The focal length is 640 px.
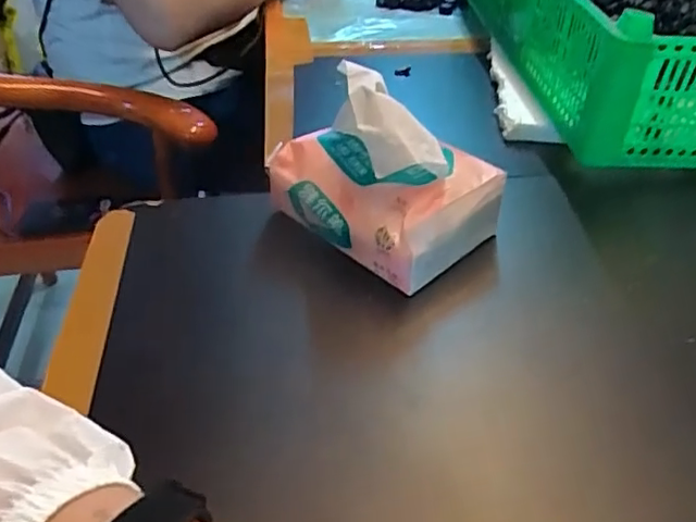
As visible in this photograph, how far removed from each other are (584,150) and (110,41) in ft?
2.037

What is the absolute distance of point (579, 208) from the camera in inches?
20.85

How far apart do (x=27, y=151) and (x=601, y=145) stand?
3.019 feet

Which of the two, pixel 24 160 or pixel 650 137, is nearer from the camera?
pixel 650 137

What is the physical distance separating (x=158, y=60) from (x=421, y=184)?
57.6cm

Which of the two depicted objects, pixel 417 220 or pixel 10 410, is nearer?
pixel 10 410

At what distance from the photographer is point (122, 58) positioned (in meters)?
0.850

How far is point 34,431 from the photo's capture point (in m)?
0.271

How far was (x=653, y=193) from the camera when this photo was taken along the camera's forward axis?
0.504 m

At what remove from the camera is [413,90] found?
684 mm

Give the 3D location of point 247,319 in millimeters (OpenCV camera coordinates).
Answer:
(-76, 44, 484)

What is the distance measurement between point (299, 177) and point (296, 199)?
0.049 ft

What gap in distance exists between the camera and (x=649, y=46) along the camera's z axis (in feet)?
1.405

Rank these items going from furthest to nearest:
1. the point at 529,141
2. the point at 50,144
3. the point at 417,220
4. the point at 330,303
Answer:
the point at 50,144 → the point at 529,141 → the point at 330,303 → the point at 417,220

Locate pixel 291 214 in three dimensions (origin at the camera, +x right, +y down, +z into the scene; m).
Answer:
(-0.040, -0.033, 0.455)

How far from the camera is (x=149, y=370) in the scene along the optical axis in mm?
502

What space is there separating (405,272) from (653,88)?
23.7 cm

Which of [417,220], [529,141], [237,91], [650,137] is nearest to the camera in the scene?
[417,220]

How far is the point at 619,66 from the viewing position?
1.460ft

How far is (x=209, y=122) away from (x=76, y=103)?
0.156 meters

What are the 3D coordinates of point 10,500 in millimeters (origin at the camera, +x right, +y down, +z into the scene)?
(-120, 85, 231)

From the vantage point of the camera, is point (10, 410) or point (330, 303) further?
point (330, 303)

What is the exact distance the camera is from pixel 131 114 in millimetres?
782
